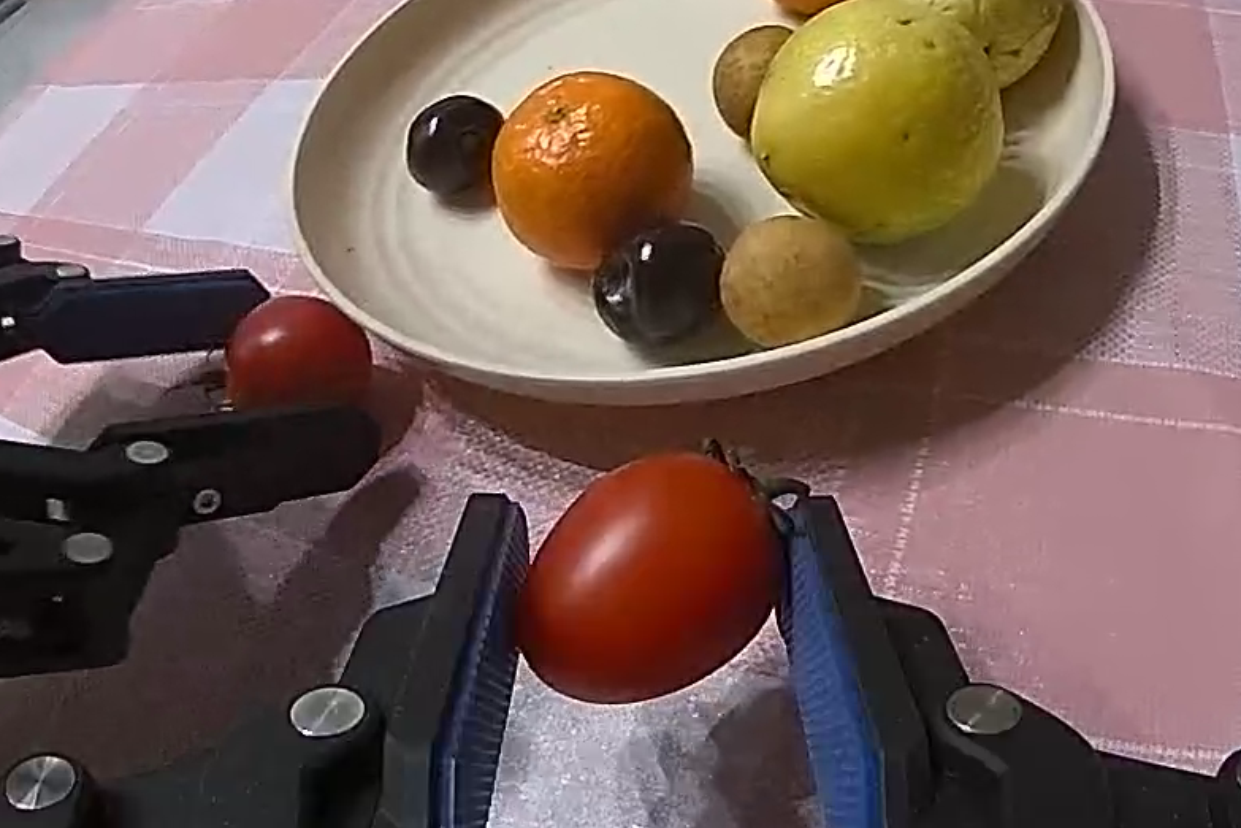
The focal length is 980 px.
Teleop here, how wide is the pale yellow-green fruit near column 882, row 100 so I can set the jaws? Give it in centimeters.
Roughly 4.6cm
How wide does the hand have to open to take the oval red tomato near column 652, row 579? Give it in centimeters.
Roughly 3.3cm
Estimate the distance from the camera to the oval red tomato near column 652, row 579. Give it in centimeters.
Roughly 10.3cm
Estimate the distance from the camera to the small brownish-yellow round fruit near column 793, row 272. Give it in centimeters.
Roughly 16.7cm
Any idea how far the small brownish-yellow round fruit near column 793, row 272 is from the oval red tomato near column 652, row 579? Give it in centimeters.
Roughly 7.7cm
